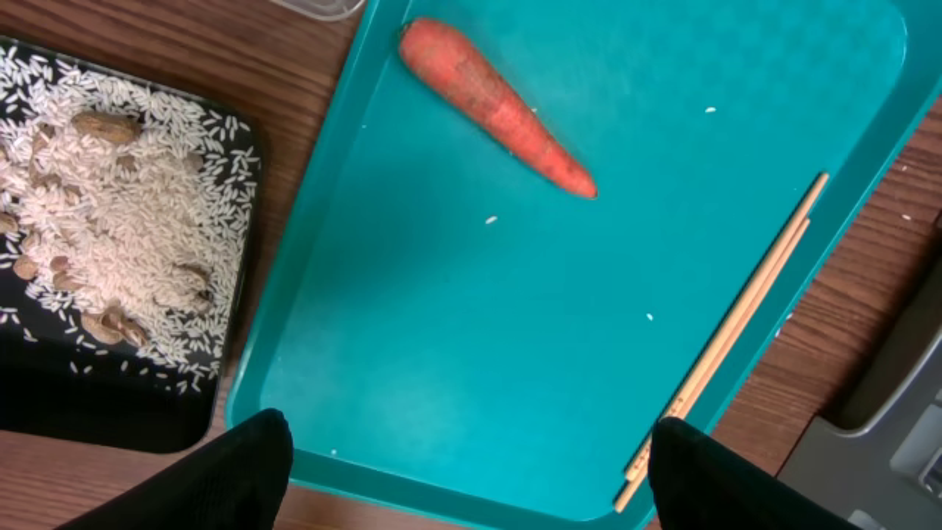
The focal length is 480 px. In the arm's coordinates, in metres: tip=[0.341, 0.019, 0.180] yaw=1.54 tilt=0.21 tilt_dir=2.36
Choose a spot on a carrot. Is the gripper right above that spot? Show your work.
Carrot: at (443, 58)
Spot straight below the gripper: (424, 227)
Gap right in the picture ≈ 0.009 m
Gap up in the picture ≈ 0.086 m
Picture right, in the arm's axes = (cos(yaw), sin(yaw)) = (cos(1.54), sin(1.54)) = (0.031, 1.000)
Picture up, in the arm's axes = (-sin(yaw), cos(yaw)) = (-1.000, 0.031)
Move = gap right × picture right + gap up × picture up = 0.009 × (0.031, 1.000) + 0.086 × (-1.000, 0.031) = (-0.086, 0.012) m
Goal = tip + move = (0.341, 0.019) + (-0.086, 0.012) = (0.255, 0.031) m
Length of the move = √((-0.086)² + 0.012²) = 0.087 m
Lined up (within 0.02 m)? 0.087 ≥ 0.02, so no
